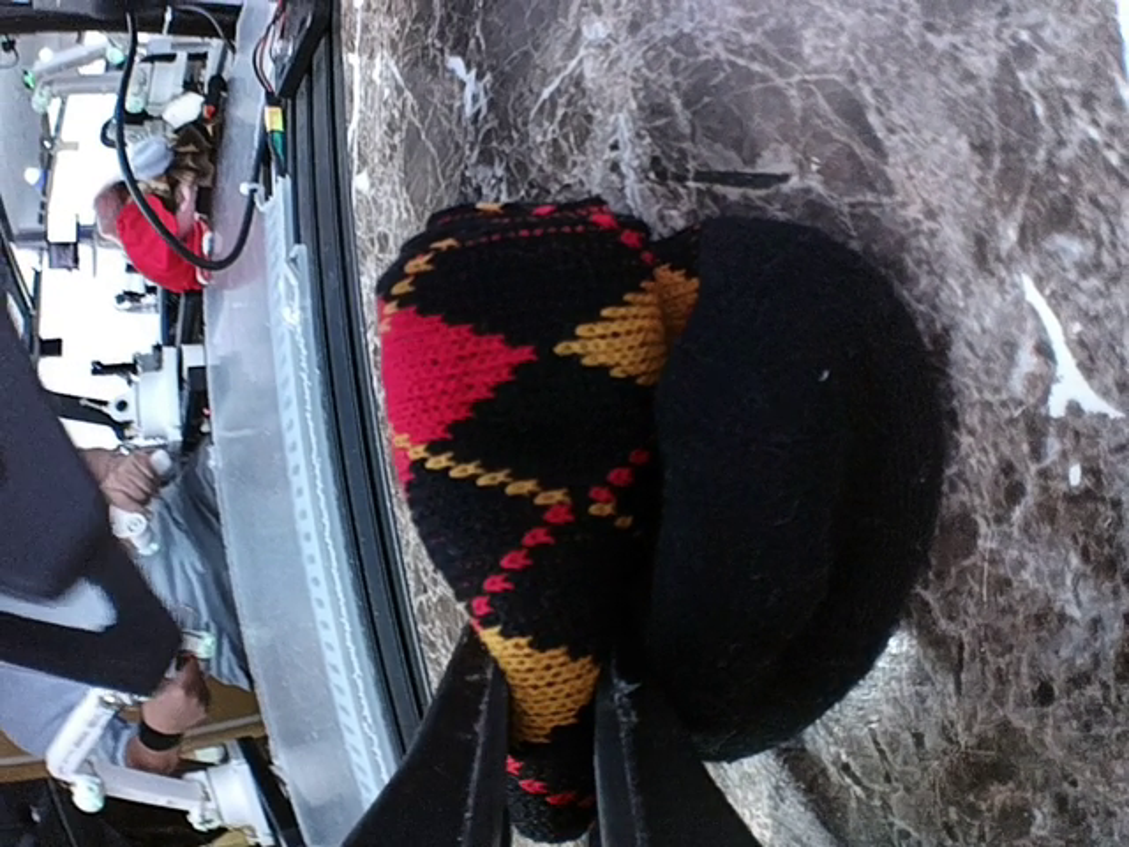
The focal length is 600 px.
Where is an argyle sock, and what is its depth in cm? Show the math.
Location: (523, 343)
Opposite edges: (418, 527), (654, 515)
Size in the image = sqrt((654 - 418)**2 + (527 - 515)**2) = 236 px
Physical size ~ 2.9 cm
Depth = focal length * physical size / size in the image = 600 * 2.9 / 236 = 7.4 cm
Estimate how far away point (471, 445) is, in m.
0.070
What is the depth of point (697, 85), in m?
0.082
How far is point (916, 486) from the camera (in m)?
0.062
